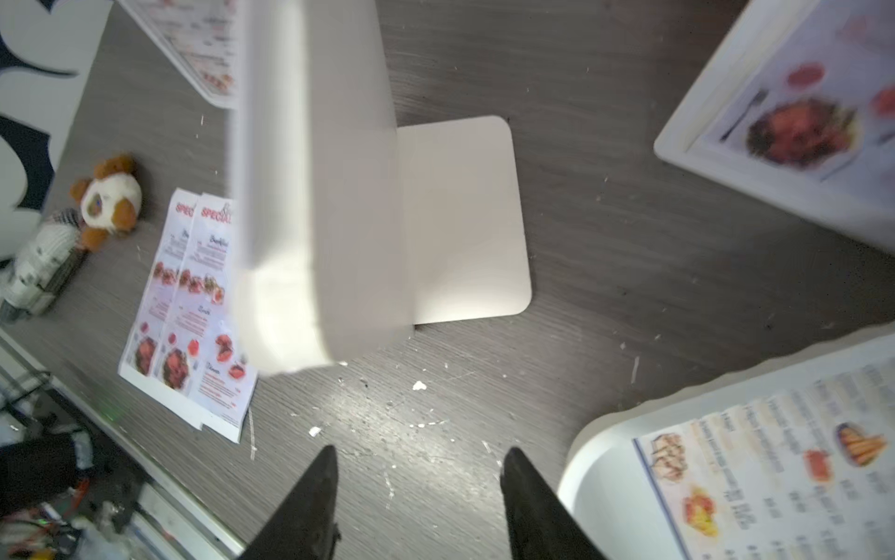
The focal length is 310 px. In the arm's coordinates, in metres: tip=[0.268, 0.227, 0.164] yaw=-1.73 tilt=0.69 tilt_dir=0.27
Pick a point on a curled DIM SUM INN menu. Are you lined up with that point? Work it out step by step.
Curled DIM SUM INN menu: pixel (772, 477)
Going straight down, the gripper lands at: (495, 387)
Error right in the image ≈ 0.156 m
Error up in the image ≈ -0.038 m
Image right, in the arm's axes = (cos(yaw), sin(yaw)) = (cos(-1.73), sin(-1.73)) = (-0.159, -0.987)
Image up, in the arm's axes = (-sin(yaw), cos(yaw)) = (0.987, -0.159)
Move = error right × image right + error up × image up = 0.156 × (-0.159, -0.987) + (-0.038) × (0.987, -0.159) = (-0.062, -0.148) m
Goal = tip + move = (0.268, 0.227) + (-0.062, -0.148) = (0.206, 0.079) m
Distance to move = √((-0.062)² + (-0.148)²) = 0.160 m
Lined up (within 0.02 m)? 0.160 ≥ 0.02, so no
